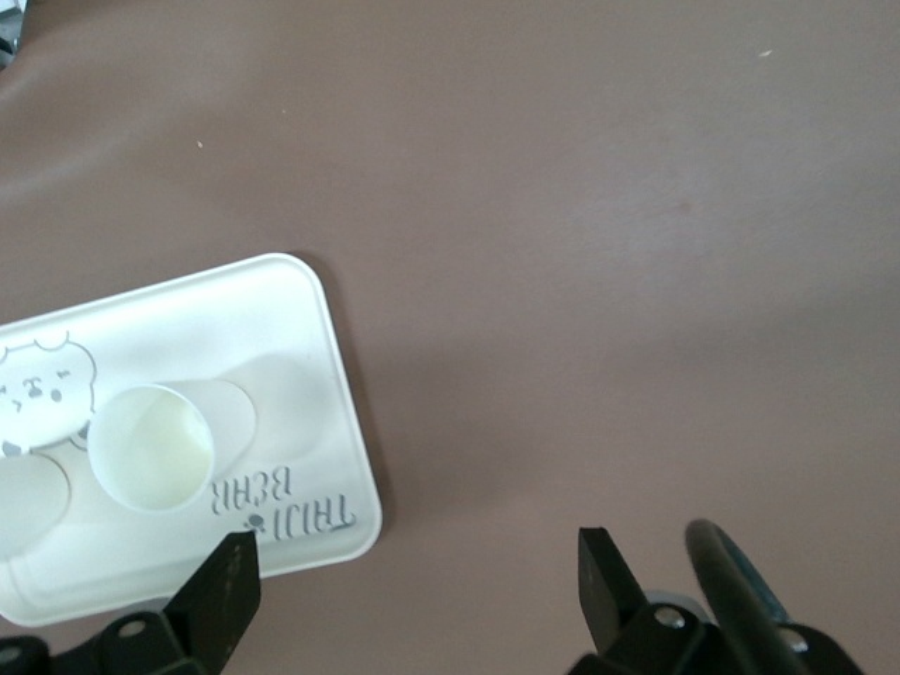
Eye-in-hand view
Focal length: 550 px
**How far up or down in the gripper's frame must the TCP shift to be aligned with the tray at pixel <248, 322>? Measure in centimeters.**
Go 4.6 cm up.

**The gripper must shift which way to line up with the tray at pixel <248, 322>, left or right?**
Easy: left.

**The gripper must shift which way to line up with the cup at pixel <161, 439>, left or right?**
Easy: left.

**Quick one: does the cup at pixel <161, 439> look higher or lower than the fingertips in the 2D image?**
In the 2D image, the cup at pixel <161, 439> appears higher than the fingertips.

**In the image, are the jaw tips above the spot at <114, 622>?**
Yep.

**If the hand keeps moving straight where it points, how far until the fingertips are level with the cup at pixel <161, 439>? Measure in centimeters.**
About 19.3 cm.

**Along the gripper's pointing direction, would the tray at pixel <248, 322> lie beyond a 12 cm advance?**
Yep

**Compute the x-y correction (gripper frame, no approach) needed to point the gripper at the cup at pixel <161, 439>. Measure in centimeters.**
It's 18.1 cm left and 2.8 cm down.

